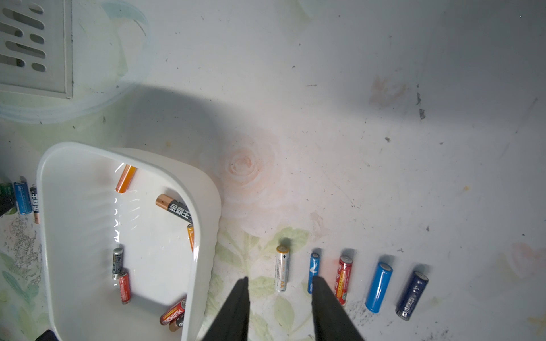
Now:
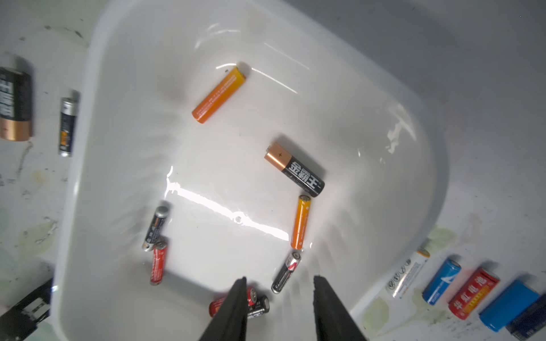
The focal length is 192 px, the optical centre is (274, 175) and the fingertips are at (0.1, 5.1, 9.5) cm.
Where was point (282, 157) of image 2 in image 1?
[165, 202]
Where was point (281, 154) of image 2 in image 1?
[164, 201]
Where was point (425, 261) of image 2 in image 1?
[284, 257]
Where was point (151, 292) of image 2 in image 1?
[120, 308]
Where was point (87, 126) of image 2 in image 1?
[44, 221]
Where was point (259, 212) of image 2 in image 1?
[172, 240]
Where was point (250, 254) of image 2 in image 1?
[176, 272]
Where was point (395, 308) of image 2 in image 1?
[295, 302]
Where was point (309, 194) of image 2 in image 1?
[190, 222]
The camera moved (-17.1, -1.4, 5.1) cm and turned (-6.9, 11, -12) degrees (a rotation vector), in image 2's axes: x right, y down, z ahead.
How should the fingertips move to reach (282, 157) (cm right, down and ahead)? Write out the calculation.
Match in image 1: (165, 202)
Lens distortion: small
Corrected for the turn = (165, 202) rotated by (6.9, -11, 12) degrees = (109, 150)
Parallax in x = 109 - 282 = -173 px
Pixels from centre = 109 - 274 = -165 px
Depth = (focal length * move right - pixels from centre * move ahead) / parallax = (192 * (-17.1) - (-165) * 5.1) / (-173) = (-3283.2 - (-841.5)) / (-173) = -2441.7 / (-173) = 14.1 cm
Right of the camera = (x - centre x) * depth / focal length = (282 - 274) * 14.1 / 192 = 0.6 cm
Down from the camera = (y - centre y) * depth / focal length = (157 - 175) * 14.1 / 192 = -1.3 cm
From the fingertips = (right, down, depth) - fingertips = (0.6, -1.3, 14.1) - (0.1, 5.1, 9.5) = (0.5, -6.4, 4.6) cm
Between the fingers? no
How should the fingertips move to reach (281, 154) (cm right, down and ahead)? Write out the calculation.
Match in image 1: (164, 201)
Lens distortion: small
Corrected for the turn = (164, 201) rotated by (6.9, -11, 12) degrees = (108, 149)
Parallax in x = 108 - 281 = -173 px
Pixels from centre = 108 - 274 = -166 px
Depth = (focal length * move right - pixels from centre * move ahead) / parallax = (192 * (-17.1) - (-166) * 5.1) / (-173) = (-3283.2 - (-846.6)) / (-173) = -2436.6 / (-173) = 14.1 cm
Right of the camera = (x - centre x) * depth / focal length = (281 - 274) * 14.1 / 192 = 0.5 cm
Down from the camera = (y - centre y) * depth / focal length = (154 - 175) * 14.1 / 192 = -1.5 cm
From the fingertips = (right, down, depth) - fingertips = (0.5, -1.5, 14.1) - (0.1, 5.1, 9.5) = (0.4, -6.6, 4.6) cm
Between the fingers? no
